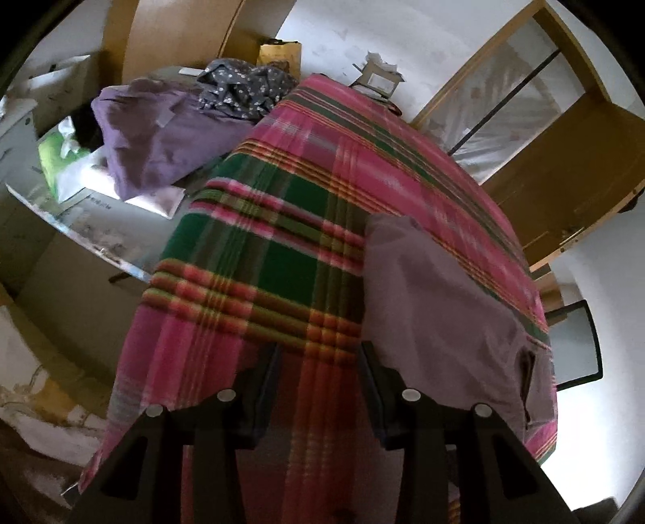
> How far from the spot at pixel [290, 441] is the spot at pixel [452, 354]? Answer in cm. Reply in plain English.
In the real scene, the spot at pixel [452, 354] and the spot at pixel [290, 441] are separated by 12.8 cm, point to point.
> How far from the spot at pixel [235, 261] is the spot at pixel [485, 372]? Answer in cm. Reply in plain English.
In the real scene, the spot at pixel [485, 372] and the spot at pixel [235, 261] are separated by 21.7 cm, point to point.
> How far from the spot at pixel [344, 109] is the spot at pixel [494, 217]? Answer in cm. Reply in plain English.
In the real scene, the spot at pixel [494, 217] and the spot at pixel [344, 109] are separated by 47.3 cm, point to point.
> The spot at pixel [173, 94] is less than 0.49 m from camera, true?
Yes.
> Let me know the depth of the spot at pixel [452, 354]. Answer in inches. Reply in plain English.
In camera coordinates, the spot at pixel [452, 354] has a depth of 6.3 in.
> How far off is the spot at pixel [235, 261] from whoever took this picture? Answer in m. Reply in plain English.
The camera sees the spot at pixel [235, 261] at a depth of 0.140 m.
